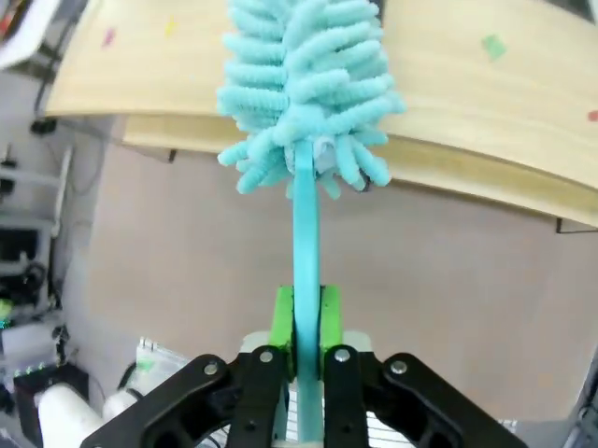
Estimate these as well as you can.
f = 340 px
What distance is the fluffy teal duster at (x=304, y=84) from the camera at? 0.128 meters
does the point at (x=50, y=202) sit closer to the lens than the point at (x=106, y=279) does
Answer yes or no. no
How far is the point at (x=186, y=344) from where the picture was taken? 0.662 meters
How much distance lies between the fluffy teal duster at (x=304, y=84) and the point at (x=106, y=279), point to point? 0.764 meters
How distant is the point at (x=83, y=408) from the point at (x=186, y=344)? 0.269 meters
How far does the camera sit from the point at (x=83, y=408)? 0.507 meters
